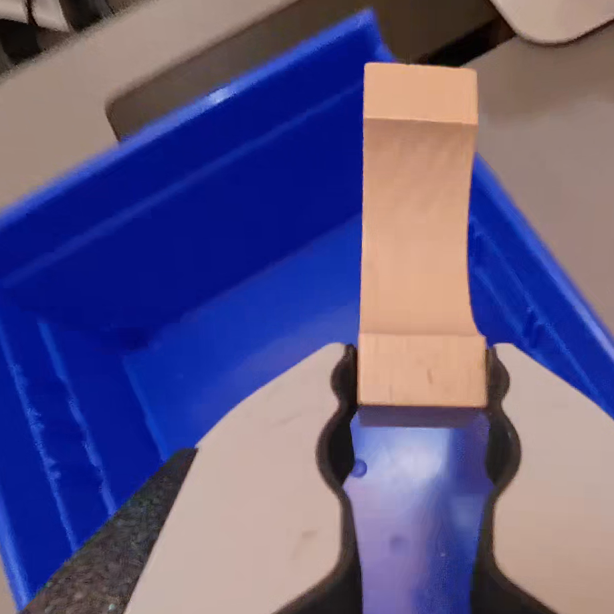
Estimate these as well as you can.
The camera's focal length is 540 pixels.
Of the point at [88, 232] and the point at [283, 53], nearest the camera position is the point at [88, 232].
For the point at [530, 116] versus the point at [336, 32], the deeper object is the point at [530, 116].
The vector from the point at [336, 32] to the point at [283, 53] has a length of 161 millimetres.
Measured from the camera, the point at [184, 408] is 313 millimetres away.
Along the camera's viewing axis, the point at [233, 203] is 292 millimetres out.
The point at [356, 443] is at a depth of 273 millimetres.
